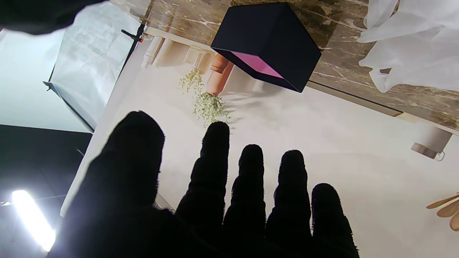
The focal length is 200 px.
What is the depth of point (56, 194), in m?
2.222
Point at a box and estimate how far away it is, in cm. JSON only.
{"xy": [267, 46], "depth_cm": 25.5}
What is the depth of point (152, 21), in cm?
72.8
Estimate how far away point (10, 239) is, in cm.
166.7
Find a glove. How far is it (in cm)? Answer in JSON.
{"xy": [412, 53], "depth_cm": 19.5}
